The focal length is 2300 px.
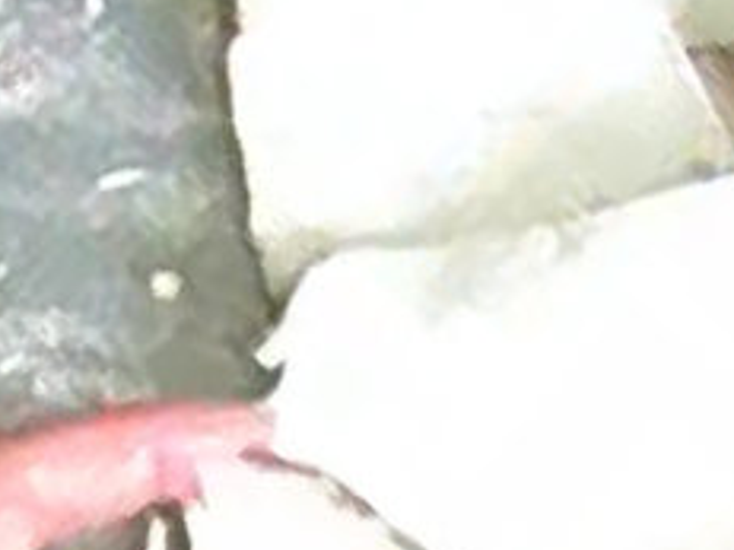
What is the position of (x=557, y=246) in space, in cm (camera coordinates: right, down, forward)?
(3.6, -0.5, 42.7)

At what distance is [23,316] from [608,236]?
11.3cm

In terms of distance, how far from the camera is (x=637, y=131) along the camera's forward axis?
435mm

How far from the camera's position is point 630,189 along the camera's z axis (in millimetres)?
431

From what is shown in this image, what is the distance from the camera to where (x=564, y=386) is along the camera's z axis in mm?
418

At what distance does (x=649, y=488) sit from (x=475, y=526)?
0.105ft

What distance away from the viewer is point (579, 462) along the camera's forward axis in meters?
0.41

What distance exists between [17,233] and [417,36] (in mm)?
88

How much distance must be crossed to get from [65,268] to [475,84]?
8.7 centimetres

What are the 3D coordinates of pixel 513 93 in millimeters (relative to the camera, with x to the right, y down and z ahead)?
(28, -35, 443)

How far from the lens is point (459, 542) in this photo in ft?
1.34

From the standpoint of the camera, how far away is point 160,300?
441mm

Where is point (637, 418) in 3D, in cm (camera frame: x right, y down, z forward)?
(4.9, 2.6, 41.3)

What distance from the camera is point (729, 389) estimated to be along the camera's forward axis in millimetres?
412

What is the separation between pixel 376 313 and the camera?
42.7cm

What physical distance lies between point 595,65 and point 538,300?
0.05 meters

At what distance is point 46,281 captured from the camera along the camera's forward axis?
1.467ft
